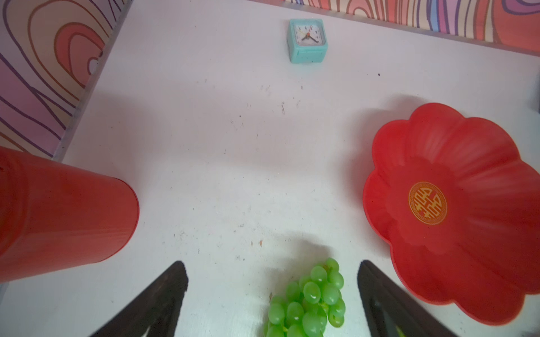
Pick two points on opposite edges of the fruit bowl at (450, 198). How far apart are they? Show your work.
True size ≈ 23.8 cm
Opposite edges: (451, 107), (451, 302)
Size in pixels = 302 − 107 = 195 px
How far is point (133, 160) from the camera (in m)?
0.280
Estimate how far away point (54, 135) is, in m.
0.307
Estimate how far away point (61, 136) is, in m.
0.318
